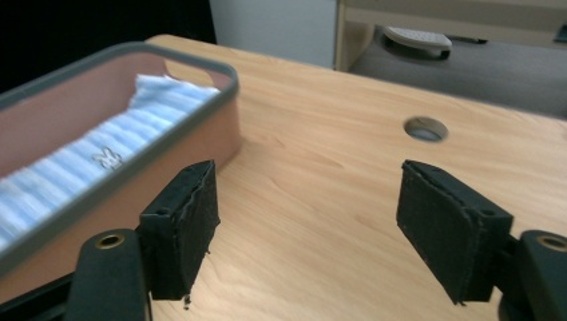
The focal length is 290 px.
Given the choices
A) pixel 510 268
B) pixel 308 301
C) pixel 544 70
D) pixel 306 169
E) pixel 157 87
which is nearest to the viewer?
pixel 510 268

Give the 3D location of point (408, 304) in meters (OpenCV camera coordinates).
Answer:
(0.090, 0.103, 0.207)

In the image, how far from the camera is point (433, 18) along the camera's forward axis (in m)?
1.147

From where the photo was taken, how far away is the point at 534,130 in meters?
0.329

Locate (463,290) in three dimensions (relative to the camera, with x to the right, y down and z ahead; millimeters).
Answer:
(43, 31, 69)

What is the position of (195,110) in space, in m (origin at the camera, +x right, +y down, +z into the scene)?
(-0.073, -0.042, 0.242)

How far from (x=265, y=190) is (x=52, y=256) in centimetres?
17.0

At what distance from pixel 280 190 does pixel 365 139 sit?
0.121 meters

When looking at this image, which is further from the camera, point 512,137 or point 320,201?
point 512,137

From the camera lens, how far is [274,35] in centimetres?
151.0

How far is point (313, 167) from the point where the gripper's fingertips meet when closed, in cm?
19.7

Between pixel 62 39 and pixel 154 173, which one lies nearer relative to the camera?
pixel 154 173

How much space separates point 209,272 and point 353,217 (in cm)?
13.2

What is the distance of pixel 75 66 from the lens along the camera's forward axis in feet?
1.048

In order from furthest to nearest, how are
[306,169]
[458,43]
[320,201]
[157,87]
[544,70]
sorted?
[458,43], [544,70], [157,87], [306,169], [320,201]

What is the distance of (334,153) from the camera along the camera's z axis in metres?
0.322

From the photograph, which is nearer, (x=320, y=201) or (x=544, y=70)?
(x=320, y=201)

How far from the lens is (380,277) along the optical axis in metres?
0.222

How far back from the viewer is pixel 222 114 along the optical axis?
273mm

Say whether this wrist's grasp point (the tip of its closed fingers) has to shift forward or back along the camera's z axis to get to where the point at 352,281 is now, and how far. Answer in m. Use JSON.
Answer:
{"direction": "forward", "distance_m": 0.108}

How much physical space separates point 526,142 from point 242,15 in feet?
4.870

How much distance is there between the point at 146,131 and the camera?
12.90 inches

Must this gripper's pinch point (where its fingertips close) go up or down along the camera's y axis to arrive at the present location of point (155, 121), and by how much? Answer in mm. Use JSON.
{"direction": "up", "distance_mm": 53}

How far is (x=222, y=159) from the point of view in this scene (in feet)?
1.009

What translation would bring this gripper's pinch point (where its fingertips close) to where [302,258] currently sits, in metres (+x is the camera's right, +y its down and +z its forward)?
(0.007, 0.074, 0.124)

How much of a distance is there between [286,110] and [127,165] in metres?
0.227

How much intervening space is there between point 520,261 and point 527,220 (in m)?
0.248
